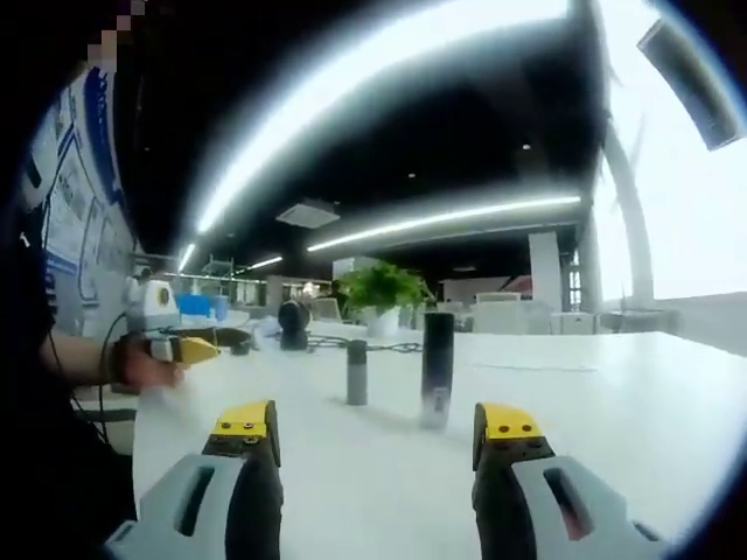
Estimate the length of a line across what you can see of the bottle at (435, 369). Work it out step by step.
Actual span ≈ 3.1 cm
Edge pixels: (421, 369), (452, 371)
Span in the image = √((452 - 421)² + (371 - 369)²) = 31 px
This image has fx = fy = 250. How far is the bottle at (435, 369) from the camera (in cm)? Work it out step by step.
Depth = focal length · actual span / span in the image = 250 · 3.1 / 31 = 25.0 cm
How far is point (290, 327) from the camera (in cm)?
65.4
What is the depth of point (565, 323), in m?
2.151
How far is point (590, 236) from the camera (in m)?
3.150
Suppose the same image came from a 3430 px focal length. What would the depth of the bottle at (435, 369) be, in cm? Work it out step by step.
Depth = focal length · actual span / span in the image = 3430 · 3.1 / 31 = 343.0 cm
